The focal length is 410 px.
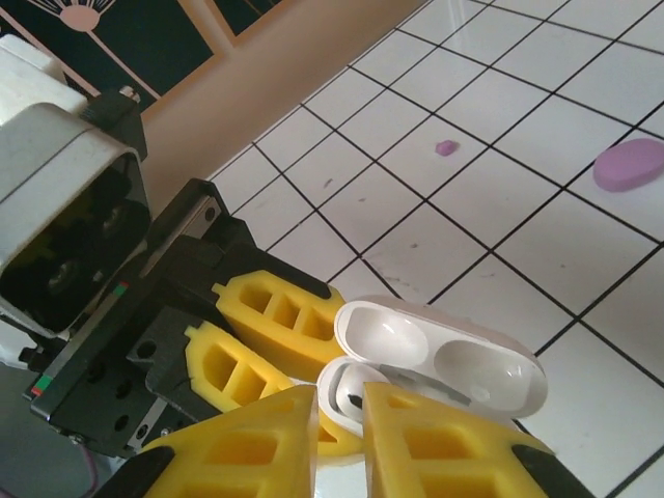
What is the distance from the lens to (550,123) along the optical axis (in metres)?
0.46

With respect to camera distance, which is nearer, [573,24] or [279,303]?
[279,303]

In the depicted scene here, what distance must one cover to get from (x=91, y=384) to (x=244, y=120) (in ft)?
2.11

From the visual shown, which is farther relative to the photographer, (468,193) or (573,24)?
(573,24)

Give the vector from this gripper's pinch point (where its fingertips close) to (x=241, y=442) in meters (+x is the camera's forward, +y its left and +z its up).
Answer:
(-0.022, 0.018, 0.001)

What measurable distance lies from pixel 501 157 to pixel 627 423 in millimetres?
288

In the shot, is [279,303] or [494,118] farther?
[494,118]

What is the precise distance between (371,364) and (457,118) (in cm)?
46.6

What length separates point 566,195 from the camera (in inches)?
16.19

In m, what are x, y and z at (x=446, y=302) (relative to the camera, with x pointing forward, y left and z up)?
(0.404, -0.113, -0.048)

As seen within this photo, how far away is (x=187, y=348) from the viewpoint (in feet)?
0.41

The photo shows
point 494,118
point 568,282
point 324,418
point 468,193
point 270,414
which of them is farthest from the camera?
point 494,118

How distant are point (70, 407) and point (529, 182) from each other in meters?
0.44

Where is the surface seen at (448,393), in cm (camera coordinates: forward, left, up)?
(11.7, -3.3, -4.0)

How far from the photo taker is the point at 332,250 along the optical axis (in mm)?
490

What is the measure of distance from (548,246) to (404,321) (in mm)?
334

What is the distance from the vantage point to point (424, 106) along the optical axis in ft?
1.81

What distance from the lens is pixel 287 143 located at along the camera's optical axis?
62.3cm

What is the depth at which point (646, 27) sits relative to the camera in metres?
0.48

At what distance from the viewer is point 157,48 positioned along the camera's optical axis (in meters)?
0.58

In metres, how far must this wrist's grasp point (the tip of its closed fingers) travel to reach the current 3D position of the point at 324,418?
0.03

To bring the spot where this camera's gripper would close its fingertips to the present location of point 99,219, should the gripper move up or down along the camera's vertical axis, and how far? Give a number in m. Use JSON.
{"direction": "up", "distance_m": 0.042}

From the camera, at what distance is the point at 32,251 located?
0.08 metres

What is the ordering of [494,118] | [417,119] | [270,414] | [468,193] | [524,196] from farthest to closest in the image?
[417,119], [494,118], [468,193], [524,196], [270,414]

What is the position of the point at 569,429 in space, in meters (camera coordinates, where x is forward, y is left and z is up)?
(0.315, -0.184, -0.136)

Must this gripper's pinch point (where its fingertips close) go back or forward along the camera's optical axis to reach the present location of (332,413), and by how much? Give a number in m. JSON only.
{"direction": "forward", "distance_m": 0.028}

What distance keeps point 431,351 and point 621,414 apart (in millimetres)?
287
